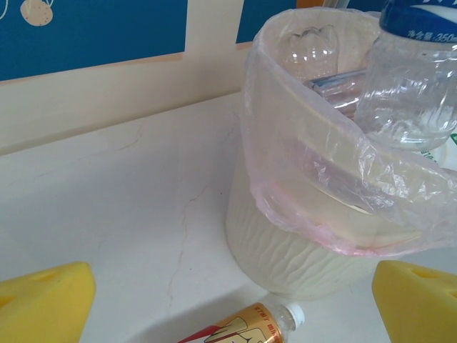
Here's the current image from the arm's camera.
(1) depth from camera for the bottle at pixel [407, 108]
Solution: 20.1 cm.
(2) Where is the bottle at pixel [407, 108] left-right relative to the gripper fingers, and how far?
Solution: 12.6 cm right.
(3) Measure how far the bottle at pixel [407, 108] sits above or below the gripper's centerline in the wrist view.
Solution: 2.5 cm up.
